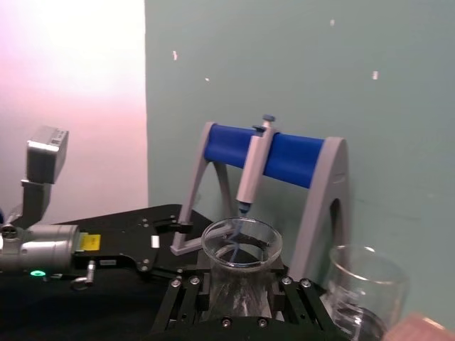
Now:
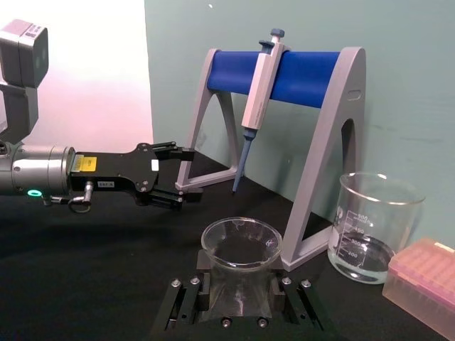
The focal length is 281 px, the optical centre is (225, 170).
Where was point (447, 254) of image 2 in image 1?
[436, 331]
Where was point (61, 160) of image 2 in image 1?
[67, 240]
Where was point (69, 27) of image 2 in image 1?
[74, 91]
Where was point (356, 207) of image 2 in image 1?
[346, 282]
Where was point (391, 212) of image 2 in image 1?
[380, 289]
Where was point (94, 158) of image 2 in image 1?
[98, 236]
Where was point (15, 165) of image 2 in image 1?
[23, 247]
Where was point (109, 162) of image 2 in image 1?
[112, 240]
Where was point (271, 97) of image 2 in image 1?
[264, 173]
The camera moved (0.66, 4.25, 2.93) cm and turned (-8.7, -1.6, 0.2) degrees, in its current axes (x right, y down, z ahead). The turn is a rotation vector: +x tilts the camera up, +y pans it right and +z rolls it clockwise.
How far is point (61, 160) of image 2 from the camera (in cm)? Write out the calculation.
Match in image 1: (67, 240)
Lens distortion: small
Without the rotation = (67, 240) rotated by (8.7, 1.6, -0.2) degrees = (81, 196)
Disparity in y = 196 - 160 = 36 px
Pixels from centre = 196 - 170 = 26 px
Depth = (focal length × move down - pixels from centre × move ahead) / disparity = (281 × 4.25 - 26 × 2.93) / 36 = (1194.25 - 76.18) / 36 = 1118.07 / 36 = 31.1 cm
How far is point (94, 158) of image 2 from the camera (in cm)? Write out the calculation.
Match in image 1: (98, 236)
Lens distortion: small
Without the rotation = (98, 236) rotated by (8.7, 1.6, -0.2) degrees = (110, 192)
Disparity in y = 192 - 158 = 34 px
Pixels from centre = 192 - 170 = 22 px
Depth = (focal length × move down - pixels from centre × move ahead) / disparity = (281 × 4.25 - 22 × 2.93) / 34 = (1194.25 - 64.46) / 34 = 1129.79 / 34 = 33.2 cm
